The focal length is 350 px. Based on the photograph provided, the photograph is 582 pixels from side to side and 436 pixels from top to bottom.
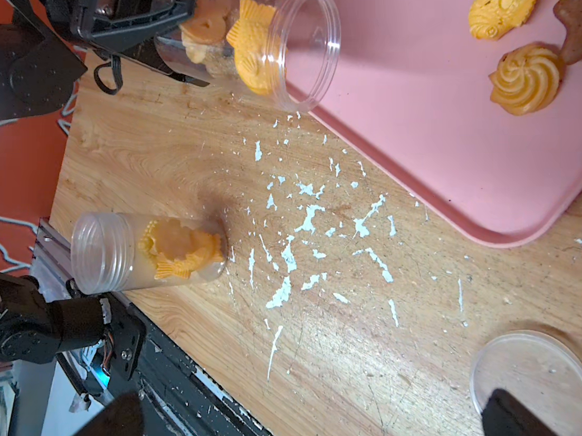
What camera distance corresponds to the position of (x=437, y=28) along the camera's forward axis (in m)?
0.258

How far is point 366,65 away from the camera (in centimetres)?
29.3

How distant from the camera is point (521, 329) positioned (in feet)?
0.707

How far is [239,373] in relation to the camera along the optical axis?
36.4 centimetres

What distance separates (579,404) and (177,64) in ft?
1.133

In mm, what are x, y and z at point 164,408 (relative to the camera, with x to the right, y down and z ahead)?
(-147, 209, 434)

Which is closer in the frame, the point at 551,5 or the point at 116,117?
the point at 551,5

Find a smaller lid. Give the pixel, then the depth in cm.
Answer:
[533, 383], 21.0 cm

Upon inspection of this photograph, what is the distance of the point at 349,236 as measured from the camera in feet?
0.973

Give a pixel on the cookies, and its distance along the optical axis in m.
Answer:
[254,45], 0.231 m

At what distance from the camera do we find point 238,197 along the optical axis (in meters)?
0.384

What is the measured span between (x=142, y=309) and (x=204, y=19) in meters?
0.361

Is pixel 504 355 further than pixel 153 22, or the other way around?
pixel 153 22

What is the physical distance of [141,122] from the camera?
0.522m

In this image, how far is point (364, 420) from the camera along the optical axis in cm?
27.7

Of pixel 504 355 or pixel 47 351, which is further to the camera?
pixel 47 351

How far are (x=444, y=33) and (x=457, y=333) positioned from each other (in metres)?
0.203

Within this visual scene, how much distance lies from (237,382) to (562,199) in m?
0.316

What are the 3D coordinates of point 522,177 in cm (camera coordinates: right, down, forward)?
(14.9, -2.4, 21.8)

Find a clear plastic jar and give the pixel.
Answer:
(299,42)
